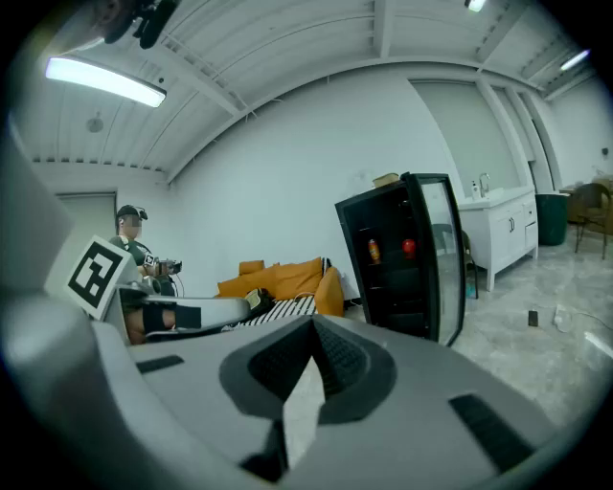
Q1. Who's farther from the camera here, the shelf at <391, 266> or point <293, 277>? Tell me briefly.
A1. Measured from the camera, the farther of the shelf at <391, 266> and point <293, 277> is point <293, 277>.

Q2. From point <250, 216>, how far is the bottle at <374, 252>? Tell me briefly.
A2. The actual distance between point <250, 216> and the bottle at <374, 252> is close to 143 cm.

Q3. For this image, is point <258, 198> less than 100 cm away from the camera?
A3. no

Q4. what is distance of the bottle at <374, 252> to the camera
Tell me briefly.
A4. The bottle at <374, 252> lies at roughly 82 cm from the camera.

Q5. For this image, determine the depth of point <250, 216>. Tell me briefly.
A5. Point <250, 216> is at a depth of 164 cm.

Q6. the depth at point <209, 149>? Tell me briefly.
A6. Point <209, 149> is at a depth of 171 cm.

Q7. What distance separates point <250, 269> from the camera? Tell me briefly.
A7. The depth of point <250, 269> is 165 cm.

